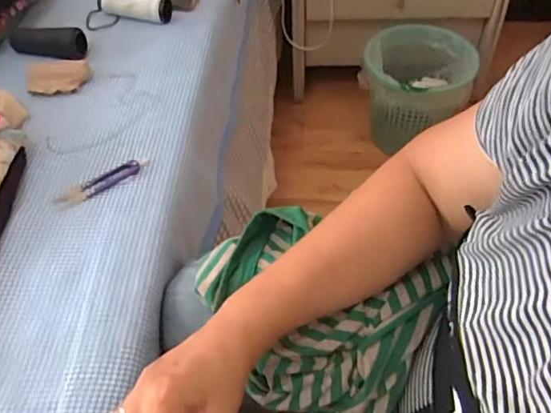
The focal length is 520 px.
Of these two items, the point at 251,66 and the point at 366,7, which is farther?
the point at 366,7

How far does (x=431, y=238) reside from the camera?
428 millimetres

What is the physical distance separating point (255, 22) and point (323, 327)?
2.720 feet

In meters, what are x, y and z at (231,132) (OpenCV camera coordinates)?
(-0.071, -0.121, 0.852)

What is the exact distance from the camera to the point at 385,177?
0.441m

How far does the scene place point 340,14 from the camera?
1.211m

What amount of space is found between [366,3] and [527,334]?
1.073 meters

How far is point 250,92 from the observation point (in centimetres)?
99.8

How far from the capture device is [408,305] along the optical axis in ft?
1.496

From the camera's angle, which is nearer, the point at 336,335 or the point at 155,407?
the point at 155,407

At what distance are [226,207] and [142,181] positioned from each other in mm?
198

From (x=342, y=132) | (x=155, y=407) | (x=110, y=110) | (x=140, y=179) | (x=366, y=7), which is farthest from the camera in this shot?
(x=342, y=132)

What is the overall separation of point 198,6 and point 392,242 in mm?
587

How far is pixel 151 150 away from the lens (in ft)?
2.128

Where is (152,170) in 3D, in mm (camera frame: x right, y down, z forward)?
(-146, -42, 622)

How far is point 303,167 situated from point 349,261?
0.894 meters

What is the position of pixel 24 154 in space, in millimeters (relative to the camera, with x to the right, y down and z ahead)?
(-302, -63, 632)

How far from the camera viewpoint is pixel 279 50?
1.365 meters

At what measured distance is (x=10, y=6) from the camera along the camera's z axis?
77.0 centimetres

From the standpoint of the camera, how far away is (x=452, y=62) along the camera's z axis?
125.0 cm

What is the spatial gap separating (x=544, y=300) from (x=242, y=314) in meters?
0.215

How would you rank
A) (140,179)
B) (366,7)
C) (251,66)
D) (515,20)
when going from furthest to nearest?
(515,20) → (366,7) → (251,66) → (140,179)

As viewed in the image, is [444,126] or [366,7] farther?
[366,7]
